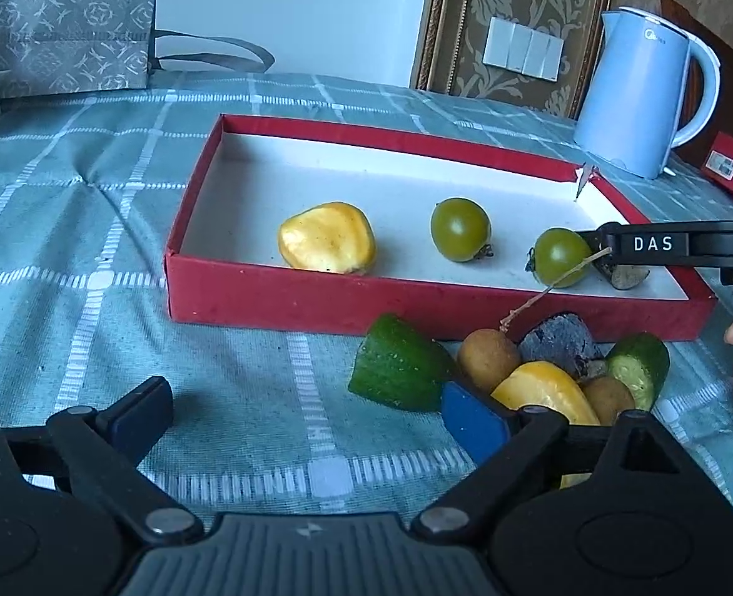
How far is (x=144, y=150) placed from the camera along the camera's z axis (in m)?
0.32

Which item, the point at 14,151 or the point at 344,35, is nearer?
the point at 14,151

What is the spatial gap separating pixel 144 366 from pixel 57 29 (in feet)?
1.43

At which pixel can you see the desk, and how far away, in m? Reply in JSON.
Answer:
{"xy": [1, 292], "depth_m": 0.170}

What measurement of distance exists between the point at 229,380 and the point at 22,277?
0.394 feet

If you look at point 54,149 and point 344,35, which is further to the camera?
point 344,35

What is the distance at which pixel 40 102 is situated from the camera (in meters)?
0.38

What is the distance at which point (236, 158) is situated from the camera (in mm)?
320

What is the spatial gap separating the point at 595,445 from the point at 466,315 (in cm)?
11.2

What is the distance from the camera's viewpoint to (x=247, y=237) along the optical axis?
0.24 meters

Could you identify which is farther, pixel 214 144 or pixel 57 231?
pixel 214 144

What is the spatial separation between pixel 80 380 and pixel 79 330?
0.095 ft

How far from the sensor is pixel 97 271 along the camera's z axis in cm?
19.8

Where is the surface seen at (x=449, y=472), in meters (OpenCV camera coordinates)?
(0.030, 0.061, 0.154)

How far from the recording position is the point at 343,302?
0.625ft

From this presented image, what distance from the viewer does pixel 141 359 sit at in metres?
0.17

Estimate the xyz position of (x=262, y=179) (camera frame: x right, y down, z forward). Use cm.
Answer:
(-6.9, -8.0, 30.5)

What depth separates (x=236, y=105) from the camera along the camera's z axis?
0.44 metres
